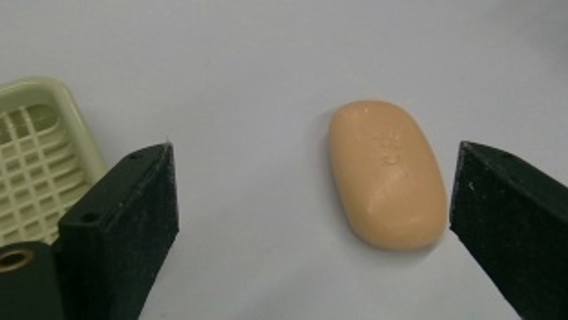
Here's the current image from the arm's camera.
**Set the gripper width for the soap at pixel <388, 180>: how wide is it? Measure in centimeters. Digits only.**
5.4

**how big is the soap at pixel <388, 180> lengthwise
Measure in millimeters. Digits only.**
86

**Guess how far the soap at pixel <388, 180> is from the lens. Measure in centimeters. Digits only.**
19.7

